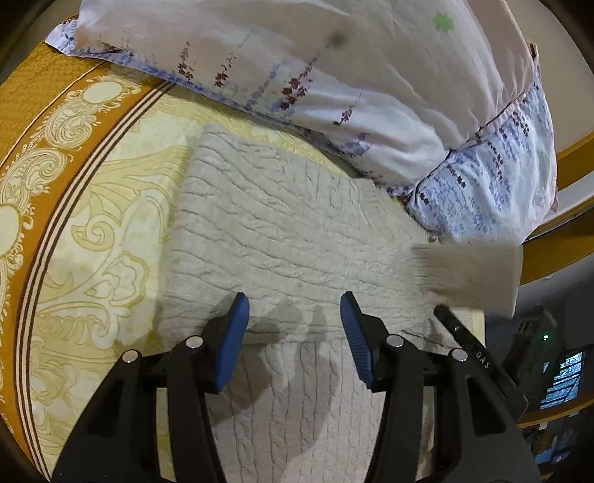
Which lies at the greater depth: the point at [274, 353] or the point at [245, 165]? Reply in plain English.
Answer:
The farther one is the point at [245, 165].
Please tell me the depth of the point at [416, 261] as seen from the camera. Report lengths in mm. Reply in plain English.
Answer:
Approximately 276mm.
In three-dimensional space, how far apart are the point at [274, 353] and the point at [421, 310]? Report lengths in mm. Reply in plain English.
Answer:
That's roughly 205mm.
